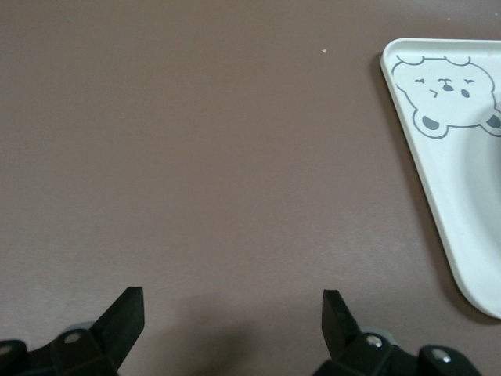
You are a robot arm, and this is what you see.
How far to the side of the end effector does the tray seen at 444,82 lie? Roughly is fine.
right by 20cm
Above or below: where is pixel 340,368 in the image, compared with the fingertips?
below
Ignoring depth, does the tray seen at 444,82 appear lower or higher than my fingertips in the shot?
higher
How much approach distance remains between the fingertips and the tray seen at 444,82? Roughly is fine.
about 16cm
